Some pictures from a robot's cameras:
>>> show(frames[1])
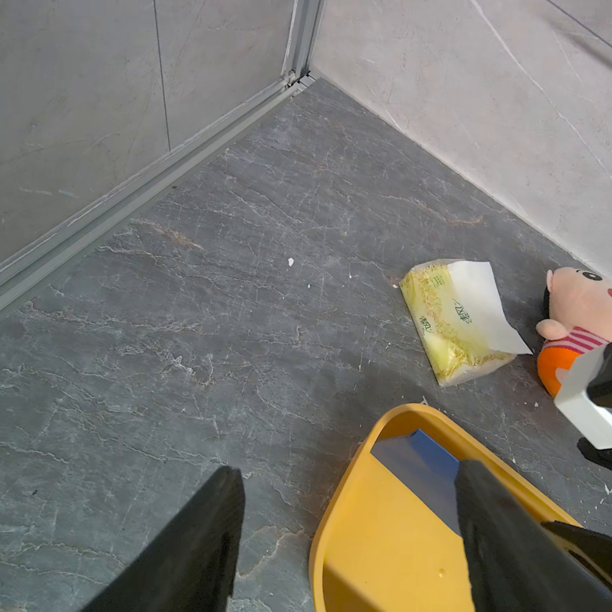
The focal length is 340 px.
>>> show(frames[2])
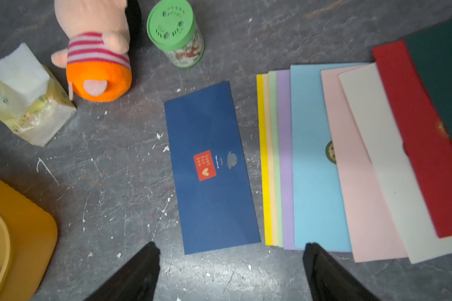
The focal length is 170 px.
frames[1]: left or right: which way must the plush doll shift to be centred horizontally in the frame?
Left.
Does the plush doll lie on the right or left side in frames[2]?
Left.
